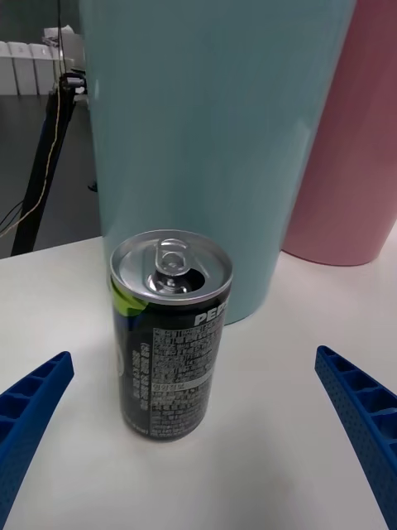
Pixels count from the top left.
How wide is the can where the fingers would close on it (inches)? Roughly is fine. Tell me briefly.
2 in
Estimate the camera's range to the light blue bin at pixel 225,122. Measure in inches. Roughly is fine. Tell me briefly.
That's 6 in.
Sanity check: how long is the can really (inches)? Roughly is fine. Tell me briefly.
4 in.
